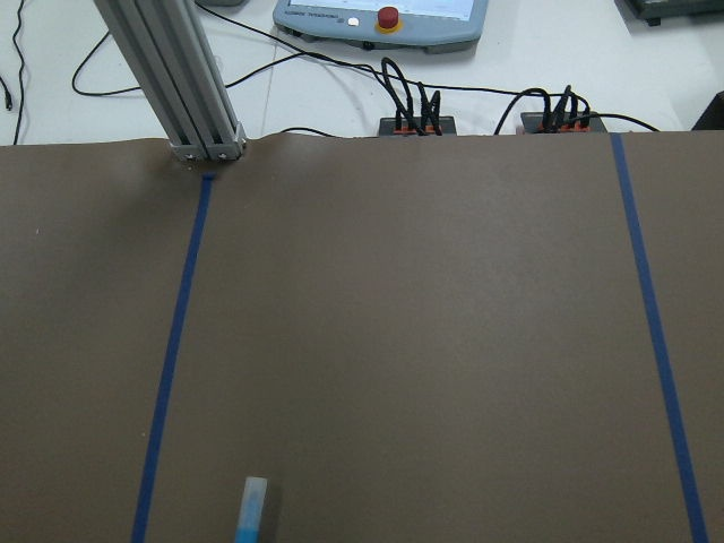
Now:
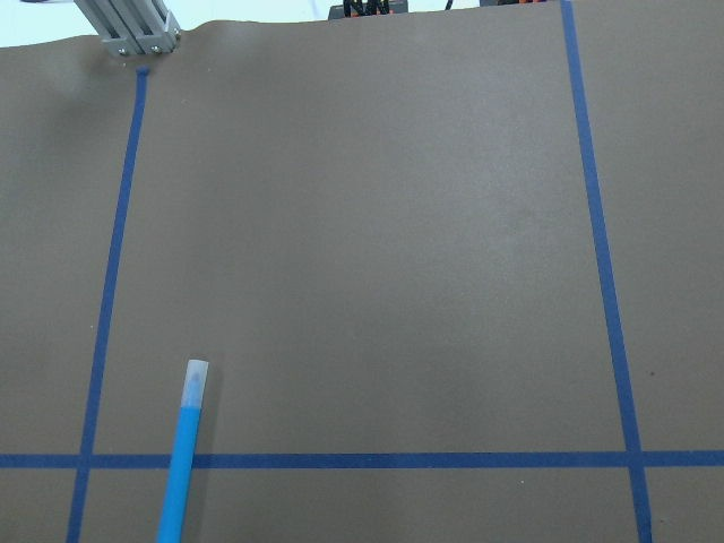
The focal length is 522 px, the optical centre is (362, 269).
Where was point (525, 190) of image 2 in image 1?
[585, 313]
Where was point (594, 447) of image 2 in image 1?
out of view
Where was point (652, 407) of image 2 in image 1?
out of view
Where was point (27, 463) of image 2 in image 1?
out of view
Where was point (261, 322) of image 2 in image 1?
[322, 438]
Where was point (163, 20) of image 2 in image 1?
[233, 131]
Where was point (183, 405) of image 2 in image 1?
[241, 524]
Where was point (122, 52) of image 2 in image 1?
[190, 157]
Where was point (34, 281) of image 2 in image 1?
[86, 381]
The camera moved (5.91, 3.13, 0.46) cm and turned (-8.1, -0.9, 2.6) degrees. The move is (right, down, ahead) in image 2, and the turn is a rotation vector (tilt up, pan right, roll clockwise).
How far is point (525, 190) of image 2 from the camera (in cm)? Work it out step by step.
Same point in image 1: (585, 313)
Lens distortion: small
With the camera's turn undone = (585, 313) rotated by (8.1, 0.9, -2.6) degrees = (595, 229)
Shift in x = 595 − 525 = 70 px
Pixels from centre = 595 − 362 = 233 px
Depth = (focal length × move right − pixels from centre × move ahead) / shift = (522 × 5.91 − 233 × 0.46) / 70 = (3085.02 − 107.18) / 70 = 2977.84 / 70 = 42.5 cm
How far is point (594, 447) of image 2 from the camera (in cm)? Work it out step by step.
Same point in image 1: out of view, so can't triangulate
Depth ≈ 35.9 cm
